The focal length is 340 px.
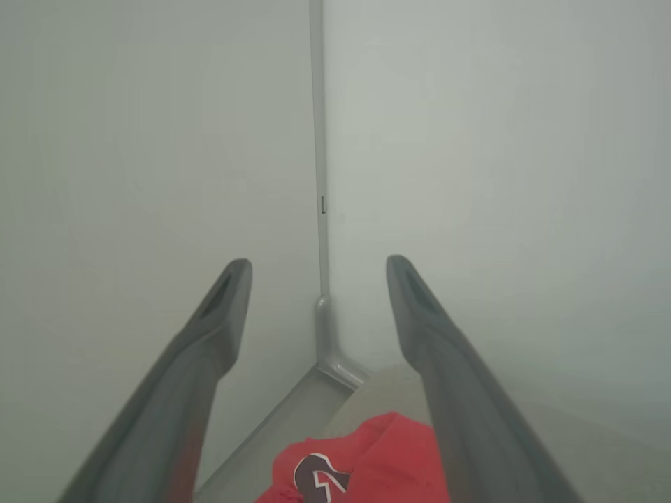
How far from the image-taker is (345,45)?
0.507 metres

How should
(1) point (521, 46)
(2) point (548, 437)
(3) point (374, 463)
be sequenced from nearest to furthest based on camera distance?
(3) point (374, 463) < (2) point (548, 437) < (1) point (521, 46)

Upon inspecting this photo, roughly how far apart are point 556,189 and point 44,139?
1.808 ft

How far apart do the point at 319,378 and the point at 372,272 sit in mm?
277

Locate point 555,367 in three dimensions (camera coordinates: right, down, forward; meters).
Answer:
(0.342, 0.180, 0.529)

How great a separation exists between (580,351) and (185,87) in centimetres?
62.9

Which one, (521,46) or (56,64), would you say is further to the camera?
(521,46)

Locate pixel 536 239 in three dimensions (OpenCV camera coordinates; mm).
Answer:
(278, -17, 469)

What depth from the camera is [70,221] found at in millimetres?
308

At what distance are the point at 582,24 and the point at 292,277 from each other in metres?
0.526

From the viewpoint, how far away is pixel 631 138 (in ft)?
1.200

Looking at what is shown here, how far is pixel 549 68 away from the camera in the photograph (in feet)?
1.254

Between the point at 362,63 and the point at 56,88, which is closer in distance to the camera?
the point at 56,88

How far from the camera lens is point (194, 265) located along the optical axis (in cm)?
43.0

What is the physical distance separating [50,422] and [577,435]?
1.741 feet

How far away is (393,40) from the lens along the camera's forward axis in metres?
0.466

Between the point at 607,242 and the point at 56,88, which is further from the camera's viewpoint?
the point at 607,242

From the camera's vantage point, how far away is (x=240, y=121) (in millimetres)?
435

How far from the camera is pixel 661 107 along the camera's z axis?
0.341 m

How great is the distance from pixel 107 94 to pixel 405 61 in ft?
1.217

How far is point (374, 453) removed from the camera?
231 mm

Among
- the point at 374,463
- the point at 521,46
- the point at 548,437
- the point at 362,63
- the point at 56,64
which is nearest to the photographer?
the point at 374,463

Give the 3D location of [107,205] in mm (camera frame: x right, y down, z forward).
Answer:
(-224, -46, 331)
